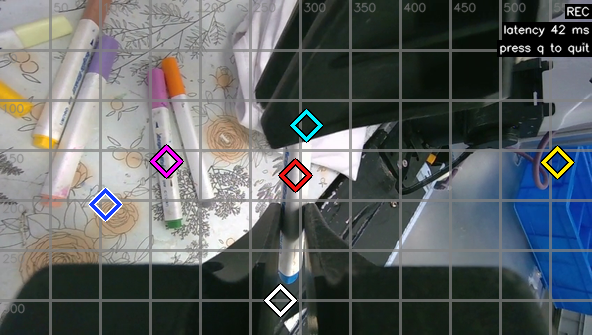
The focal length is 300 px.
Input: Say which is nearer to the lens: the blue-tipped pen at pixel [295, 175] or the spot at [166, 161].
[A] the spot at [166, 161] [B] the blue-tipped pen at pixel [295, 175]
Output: [B] the blue-tipped pen at pixel [295, 175]
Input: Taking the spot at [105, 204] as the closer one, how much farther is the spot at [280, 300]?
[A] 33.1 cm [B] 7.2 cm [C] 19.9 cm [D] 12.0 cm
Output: [B] 7.2 cm
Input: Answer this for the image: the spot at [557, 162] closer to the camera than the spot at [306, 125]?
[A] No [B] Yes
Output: [A] No
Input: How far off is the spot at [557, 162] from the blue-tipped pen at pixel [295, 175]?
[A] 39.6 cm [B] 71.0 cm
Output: [B] 71.0 cm
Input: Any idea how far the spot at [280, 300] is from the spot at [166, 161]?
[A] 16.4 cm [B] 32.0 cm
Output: [A] 16.4 cm
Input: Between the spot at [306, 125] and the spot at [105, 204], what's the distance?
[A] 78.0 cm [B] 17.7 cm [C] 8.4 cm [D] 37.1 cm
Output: [B] 17.7 cm
